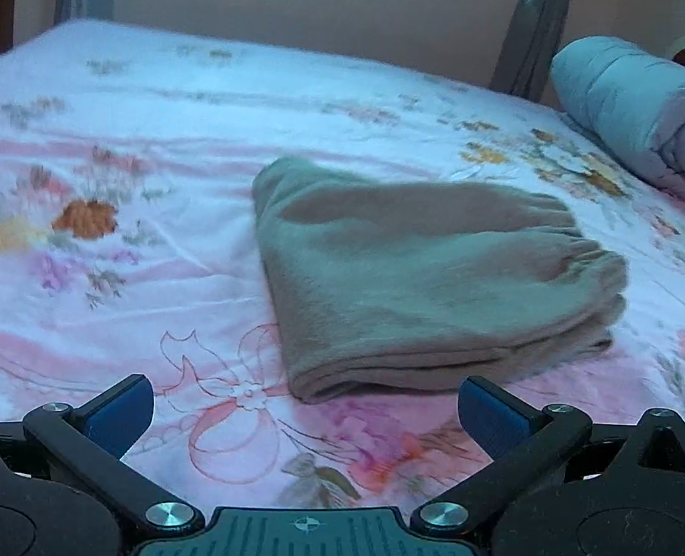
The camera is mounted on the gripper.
deeper object, pixel (520, 465) vs pixel (245, 471) = pixel (245, 471)
deeper object, pixel (262, 13) vs pixel (529, 376) = pixel (262, 13)
deeper object, pixel (282, 482) vs pixel (383, 29) = pixel (383, 29)
camera depth of pixel (336, 263) = 0.302 metres
Euclidean distance pixel (520, 465) to pixel (529, 376) = 0.262 metres
